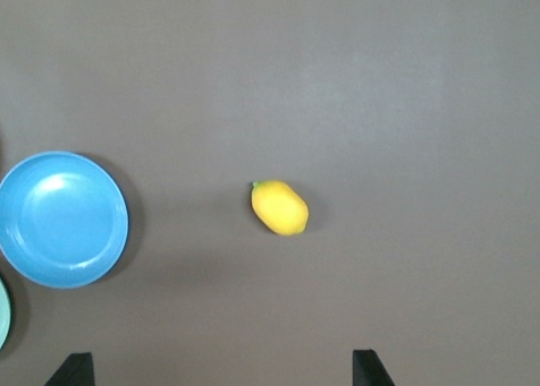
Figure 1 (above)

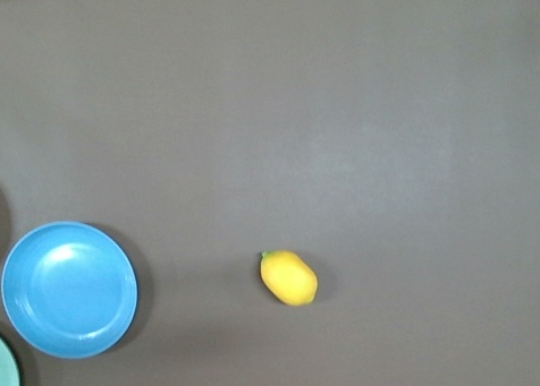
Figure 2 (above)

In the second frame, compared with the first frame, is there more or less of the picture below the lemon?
less
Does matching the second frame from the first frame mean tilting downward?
no
